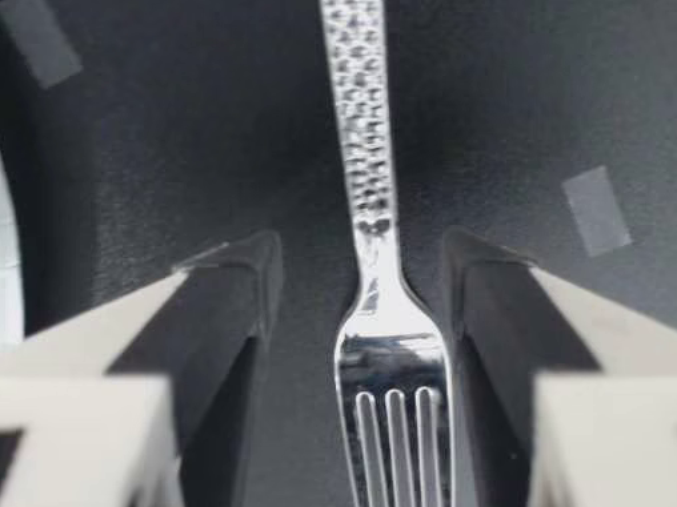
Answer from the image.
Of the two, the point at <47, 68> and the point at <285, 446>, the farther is the point at <285, 446>.
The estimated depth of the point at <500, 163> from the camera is seven inches.
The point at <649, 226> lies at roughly seven inches from the camera.
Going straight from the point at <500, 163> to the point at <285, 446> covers three inches.
